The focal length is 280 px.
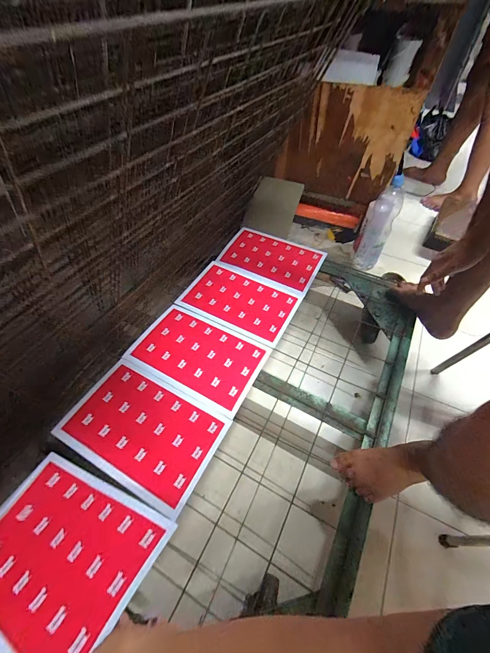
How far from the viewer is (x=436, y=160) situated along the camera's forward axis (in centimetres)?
159.9

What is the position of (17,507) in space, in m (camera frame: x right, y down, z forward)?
(-0.417, 0.332, 0.512)

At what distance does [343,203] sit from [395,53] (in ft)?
3.57

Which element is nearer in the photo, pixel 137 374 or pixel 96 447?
pixel 96 447

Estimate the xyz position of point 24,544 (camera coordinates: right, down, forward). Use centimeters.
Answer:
(-36.4, 36.1, 46.3)

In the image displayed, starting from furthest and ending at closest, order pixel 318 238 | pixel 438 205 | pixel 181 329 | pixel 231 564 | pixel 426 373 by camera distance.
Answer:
pixel 438 205, pixel 318 238, pixel 426 373, pixel 181 329, pixel 231 564

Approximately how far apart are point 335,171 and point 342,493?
1160 mm

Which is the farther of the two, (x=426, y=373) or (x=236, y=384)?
(x=426, y=373)

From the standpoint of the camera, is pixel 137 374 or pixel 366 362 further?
pixel 366 362

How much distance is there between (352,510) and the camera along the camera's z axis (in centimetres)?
54.0

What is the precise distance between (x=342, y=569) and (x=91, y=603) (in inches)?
15.34

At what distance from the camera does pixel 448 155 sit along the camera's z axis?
5.111ft

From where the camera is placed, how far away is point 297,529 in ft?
2.03

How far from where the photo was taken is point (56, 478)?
0.54 meters

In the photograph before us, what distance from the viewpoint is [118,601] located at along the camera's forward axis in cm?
36.9

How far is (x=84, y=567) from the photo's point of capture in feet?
1.35

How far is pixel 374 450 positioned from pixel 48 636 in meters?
0.56

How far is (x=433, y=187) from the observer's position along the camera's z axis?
1584 mm

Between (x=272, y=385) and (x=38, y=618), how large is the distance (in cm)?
52.1

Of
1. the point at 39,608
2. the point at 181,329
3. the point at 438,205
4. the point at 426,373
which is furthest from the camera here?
the point at 438,205

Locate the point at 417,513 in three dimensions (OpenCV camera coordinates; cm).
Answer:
(38.7, 42.1, 62.8)

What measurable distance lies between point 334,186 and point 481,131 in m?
0.91

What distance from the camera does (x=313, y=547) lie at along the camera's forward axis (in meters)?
0.59
